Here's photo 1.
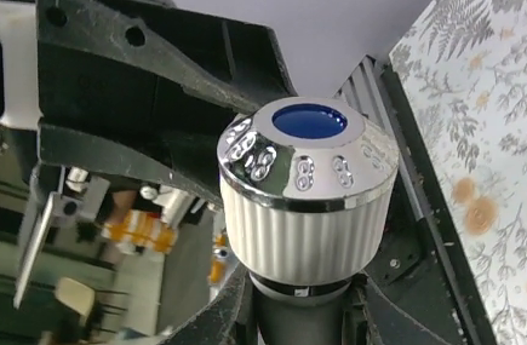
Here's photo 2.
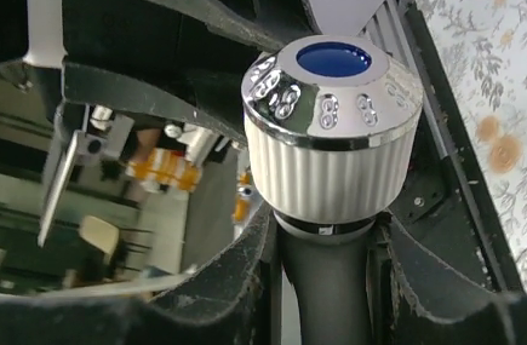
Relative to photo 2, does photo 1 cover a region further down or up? up
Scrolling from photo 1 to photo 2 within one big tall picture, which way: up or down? down
